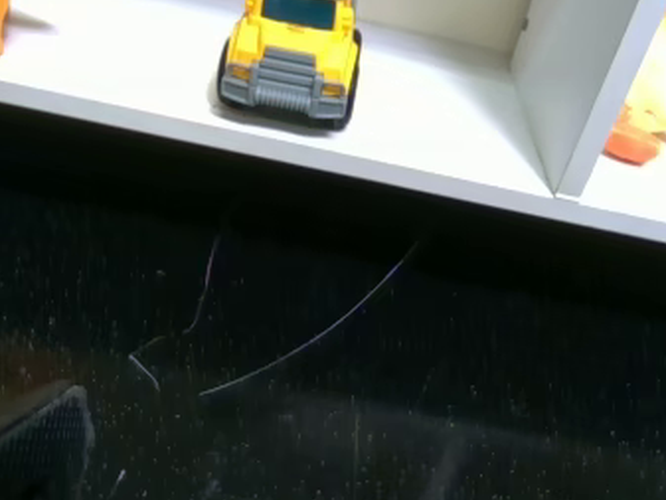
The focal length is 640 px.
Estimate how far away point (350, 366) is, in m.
0.310
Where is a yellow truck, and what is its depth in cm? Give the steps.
Location: (295, 44)
Opposite edges: (244, 15), (360, 40)
Size in pixels = sqrt((360 - 244)**2 + (40 - 15)**2) = 119 px
Real size ~ 5.3 cm
Distance = focal length * real size / size in pixels = 640 * 5.3 / 119 = 28.5 cm
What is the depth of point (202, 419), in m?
0.268
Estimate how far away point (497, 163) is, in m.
0.314
